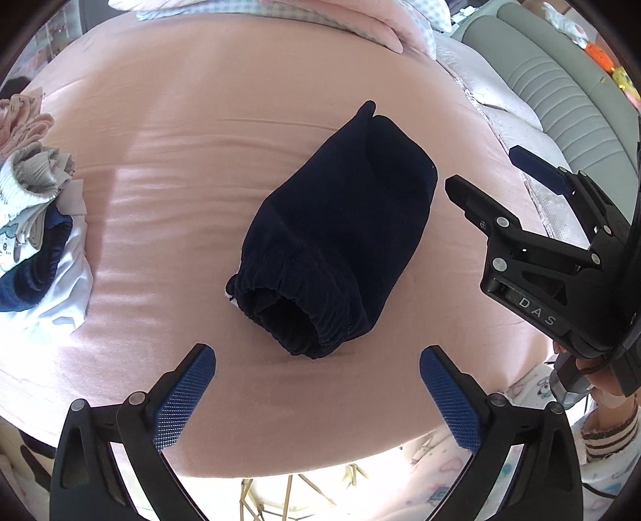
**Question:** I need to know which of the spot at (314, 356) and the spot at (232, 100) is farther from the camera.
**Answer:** spot at (232, 100)

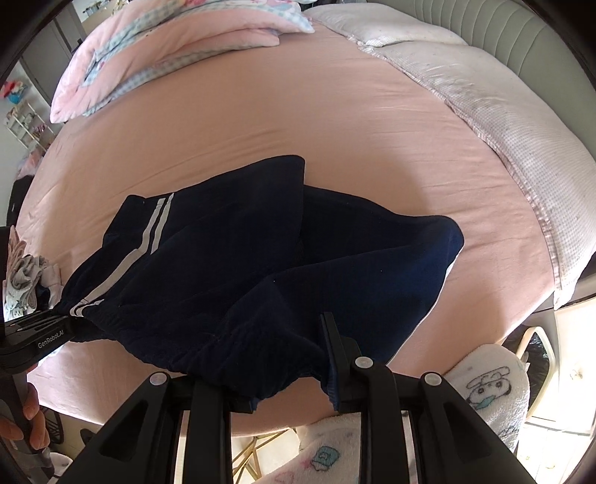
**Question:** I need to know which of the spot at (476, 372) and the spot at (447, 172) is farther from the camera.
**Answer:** spot at (447, 172)

